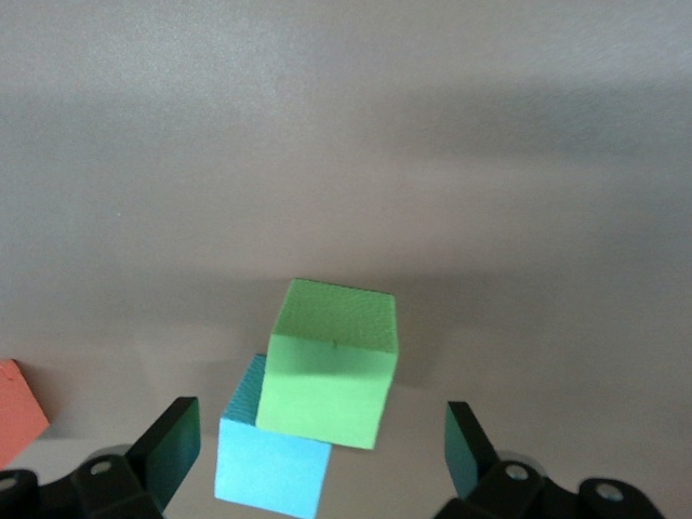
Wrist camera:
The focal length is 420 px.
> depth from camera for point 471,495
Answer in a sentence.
That's 9.4 cm.
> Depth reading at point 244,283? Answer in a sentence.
That's 25.0 cm.
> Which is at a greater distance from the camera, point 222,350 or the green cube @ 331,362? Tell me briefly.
Point 222,350, I'd say.
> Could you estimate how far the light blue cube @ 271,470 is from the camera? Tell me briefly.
Somewhere near 22.6 cm.
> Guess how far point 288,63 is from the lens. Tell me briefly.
20.2 cm from the camera.
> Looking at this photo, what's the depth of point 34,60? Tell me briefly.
Maybe 21.0 cm.
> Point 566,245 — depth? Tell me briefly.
Maybe 22.7 cm.
